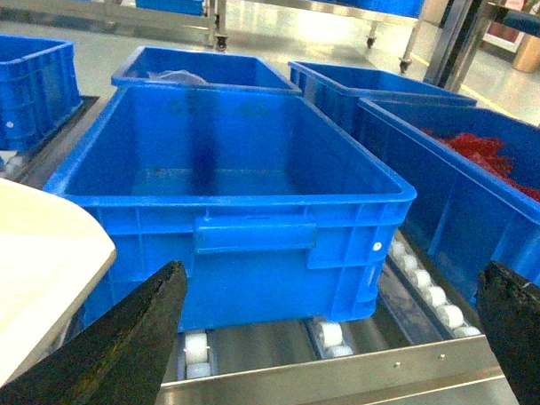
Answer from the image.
To center on the large blue crate seen at column 528, row 231, the arm must translate right.
In the pointing direction, the distance still to close between the jaws and the large blue crate seen at column 528, row 231 is 9.8 in.
